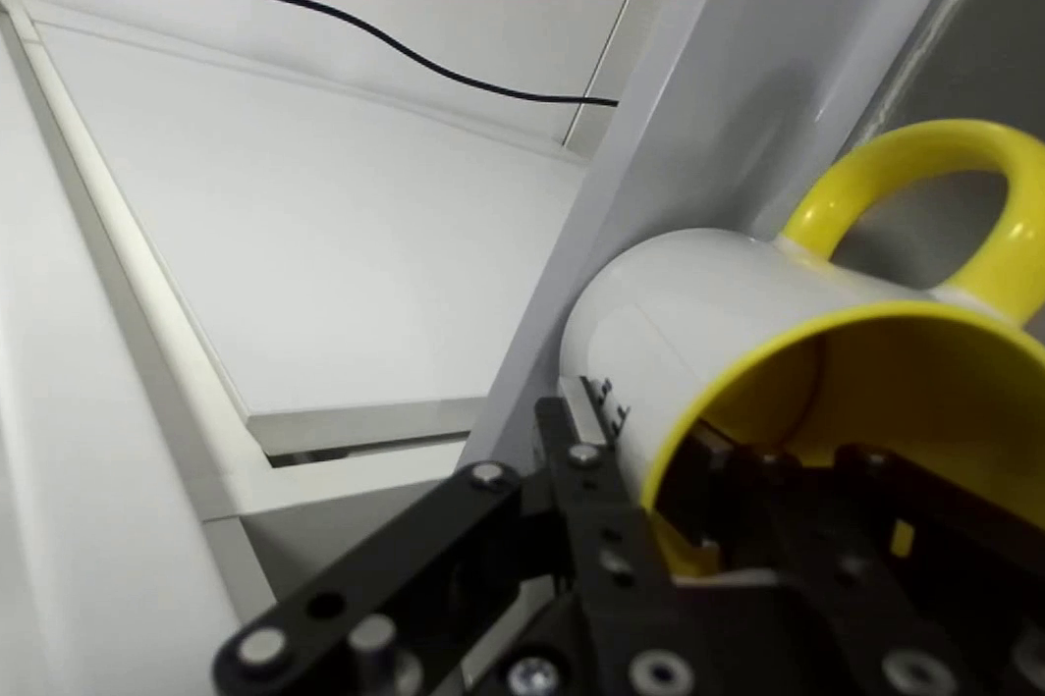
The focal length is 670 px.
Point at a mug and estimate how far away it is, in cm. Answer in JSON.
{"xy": [730, 334], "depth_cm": 12.3}
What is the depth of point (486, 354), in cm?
31.8
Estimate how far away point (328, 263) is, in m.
0.343
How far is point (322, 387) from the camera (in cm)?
24.6
